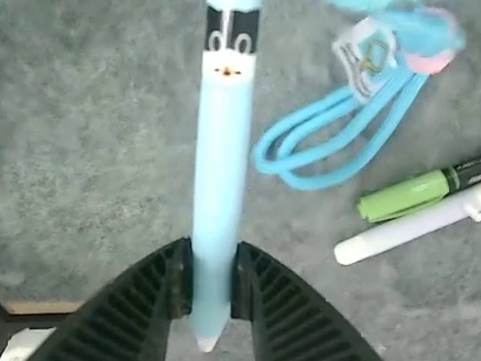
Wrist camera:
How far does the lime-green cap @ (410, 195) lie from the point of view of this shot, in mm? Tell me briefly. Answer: The lime-green cap @ (410, 195) appears at a camera distance of 227 millimetres.
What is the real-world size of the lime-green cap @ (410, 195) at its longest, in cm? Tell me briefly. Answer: A ruler laid along the lime-green cap @ (410, 195) would read about 4.2 centimetres.
